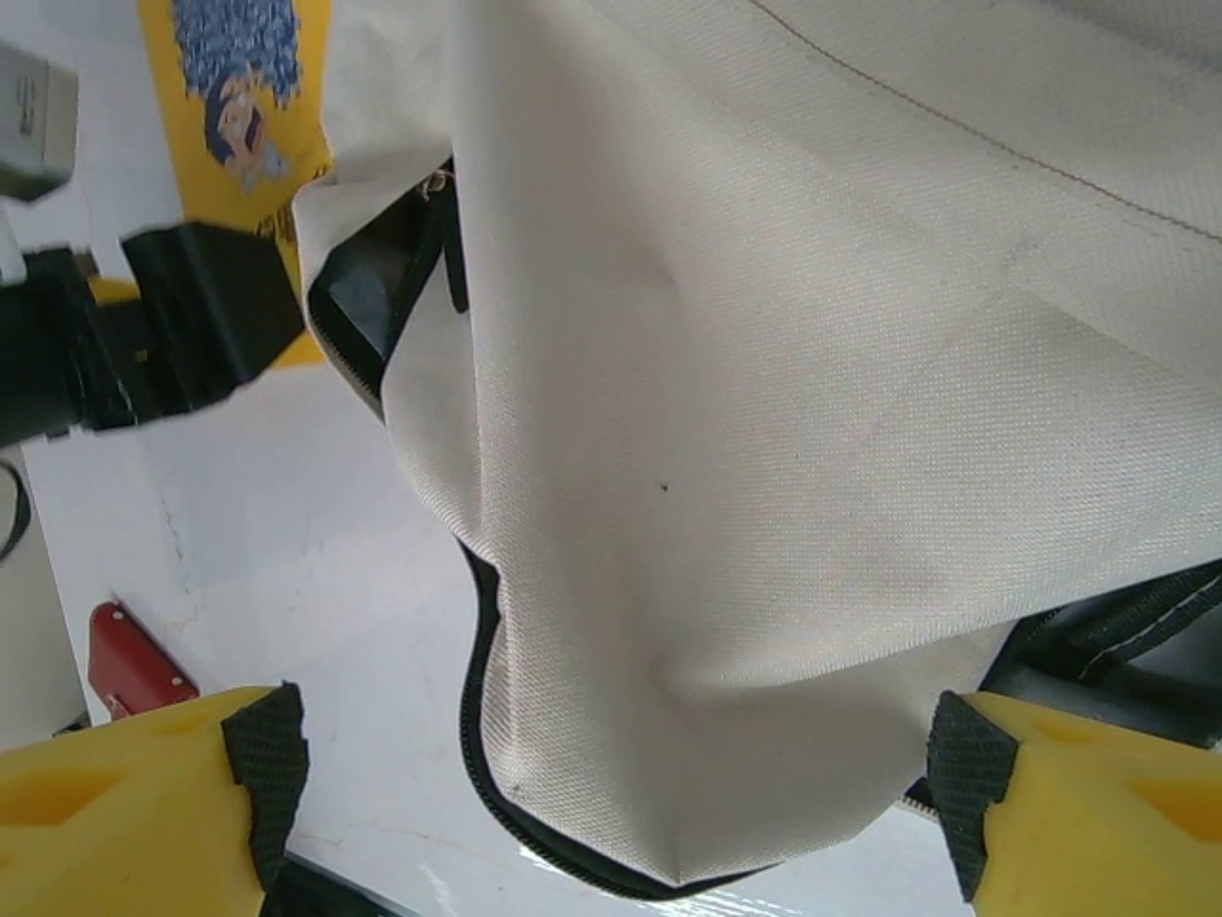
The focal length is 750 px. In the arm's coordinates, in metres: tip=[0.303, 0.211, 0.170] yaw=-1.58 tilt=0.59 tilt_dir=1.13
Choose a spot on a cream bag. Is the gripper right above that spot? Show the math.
Cream bag: at (802, 383)
Where the gripper would land: (827, 531)
Error right in the picture ~ -0.009 m
Error up in the picture ~ 0.033 m
Picture right, in the arm's axes = (cos(yaw), sin(yaw)) = (cos(-1.58), sin(-1.58)) = (-0.009, -1.000)
Picture up, in the arm's axes = (-sin(yaw), cos(yaw)) = (1.000, -0.009)
Move = error right * picture right + error up * picture up = -0.009 * (-0.009, -1.000) + 0.033 * (1.000, -0.009) = (0.033, 0.009) m
New position = tip + move = (0.303, 0.211) + (0.033, 0.009) = (0.336, 0.220) m
Length of the move = sqrt(0.033**2 + 0.009**2) = 0.034 m
Lined up (within 0.02 m)? 0.034 >= 0.02, so no
